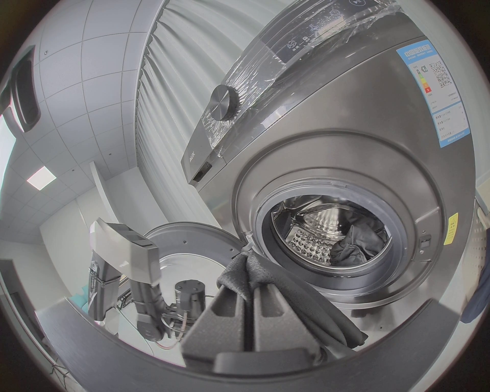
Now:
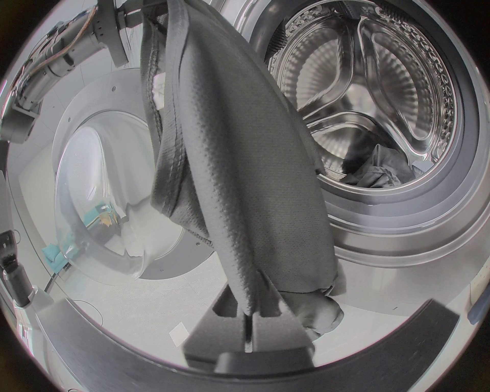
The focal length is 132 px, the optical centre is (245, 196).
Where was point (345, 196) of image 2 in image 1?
[326, 274]
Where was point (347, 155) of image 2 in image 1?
[337, 223]
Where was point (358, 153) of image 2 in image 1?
[344, 221]
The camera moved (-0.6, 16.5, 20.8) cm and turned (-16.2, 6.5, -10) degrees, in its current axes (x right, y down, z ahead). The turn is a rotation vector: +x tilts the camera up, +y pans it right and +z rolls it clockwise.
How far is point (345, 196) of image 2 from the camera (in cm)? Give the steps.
Same point in image 1: (326, 274)
Lens distortion: too large to triangulate
Depth by eye ≈ 19.0 cm
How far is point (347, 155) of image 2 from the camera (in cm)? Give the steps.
Same point in image 1: (337, 223)
Lens distortion: too large to triangulate
Depth by eye ≈ 35.4 cm
